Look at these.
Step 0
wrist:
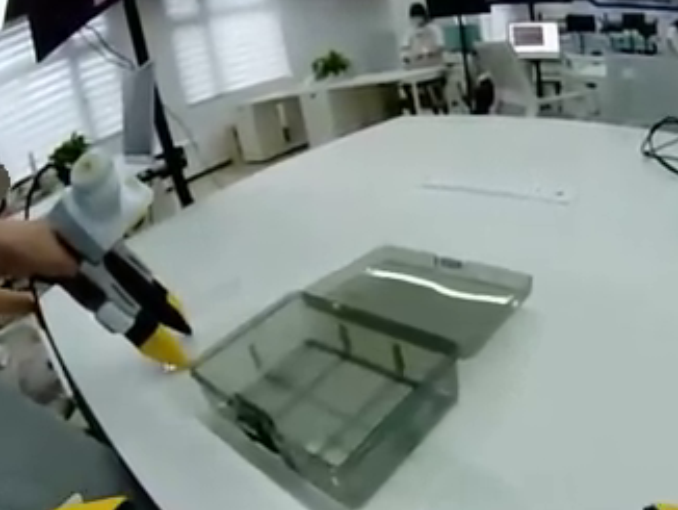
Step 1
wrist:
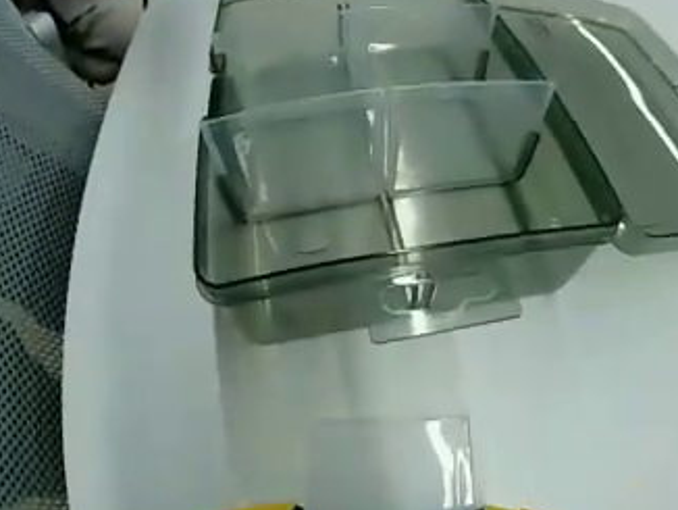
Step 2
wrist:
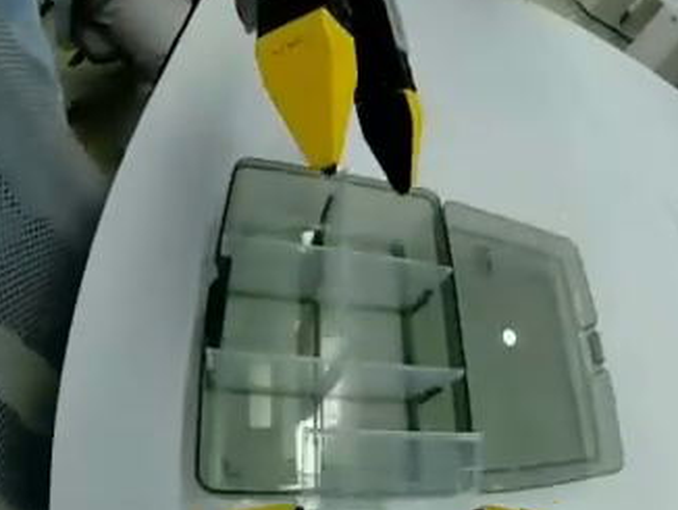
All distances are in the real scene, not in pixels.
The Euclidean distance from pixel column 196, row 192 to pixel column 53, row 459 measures 0.17 metres.
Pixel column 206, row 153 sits 0.28 metres from the camera.
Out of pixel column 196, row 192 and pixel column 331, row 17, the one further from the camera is pixel column 196, row 192.
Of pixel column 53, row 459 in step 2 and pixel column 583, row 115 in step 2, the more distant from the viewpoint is pixel column 583, row 115 in step 2.
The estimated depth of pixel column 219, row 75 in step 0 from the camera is 4.82 metres.
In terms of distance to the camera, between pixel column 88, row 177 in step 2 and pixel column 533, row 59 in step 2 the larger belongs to pixel column 533, row 59 in step 2.
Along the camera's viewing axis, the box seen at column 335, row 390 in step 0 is 0.31 metres out.
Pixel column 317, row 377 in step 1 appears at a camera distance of 0.13 metres.
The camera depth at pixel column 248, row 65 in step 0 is 5.00 metres.
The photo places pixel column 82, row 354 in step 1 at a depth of 0.15 metres.
